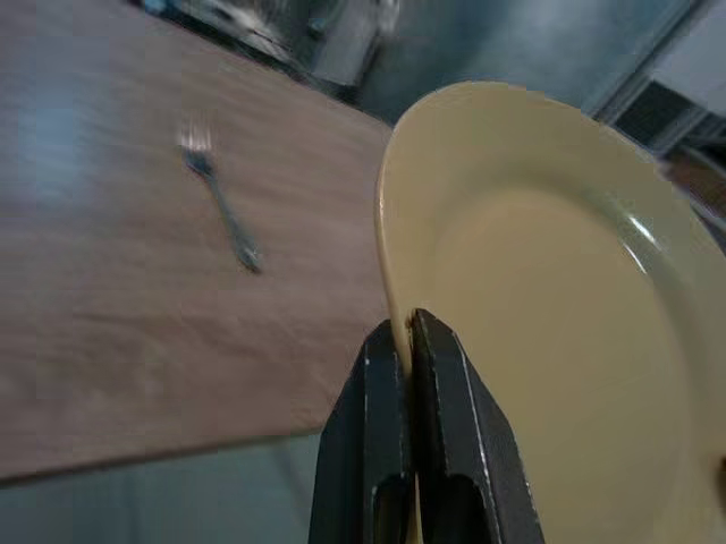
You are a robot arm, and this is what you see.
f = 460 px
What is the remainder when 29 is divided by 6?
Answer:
The remainder is 5.
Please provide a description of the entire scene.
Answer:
A black gripper holds a pale yellow plate by its rim, tilted beside a brown table. A metal fork lies on the table, and the background contains blurred objects and a bluish-grey surface.
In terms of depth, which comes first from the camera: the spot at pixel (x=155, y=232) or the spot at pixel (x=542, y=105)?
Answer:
the spot at pixel (x=542, y=105)
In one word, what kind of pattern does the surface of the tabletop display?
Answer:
Woodgrain
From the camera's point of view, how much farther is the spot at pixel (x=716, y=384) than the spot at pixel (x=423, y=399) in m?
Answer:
approximately 0.091 metres
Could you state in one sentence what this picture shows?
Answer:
The picture shows a dark gripper grasping a yellowish plate near a table on which a fork rests.
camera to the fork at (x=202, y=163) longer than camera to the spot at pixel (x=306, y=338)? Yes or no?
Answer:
yes
